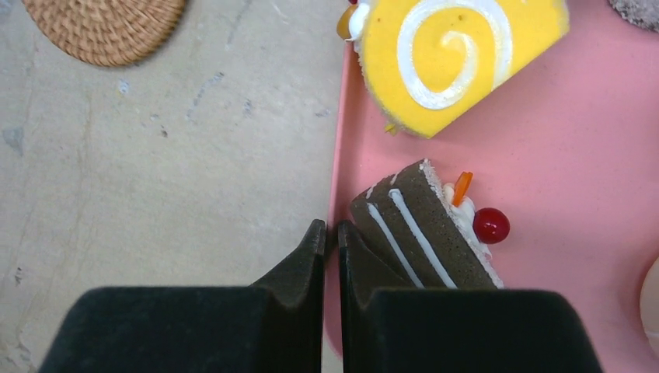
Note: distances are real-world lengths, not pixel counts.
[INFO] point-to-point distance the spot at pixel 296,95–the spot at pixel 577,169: 11.9 centimeters
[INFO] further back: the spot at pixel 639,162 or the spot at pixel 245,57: the spot at pixel 245,57
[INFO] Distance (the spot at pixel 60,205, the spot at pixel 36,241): 3.4 centimeters
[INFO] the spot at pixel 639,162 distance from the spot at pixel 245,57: 16.6 centimeters
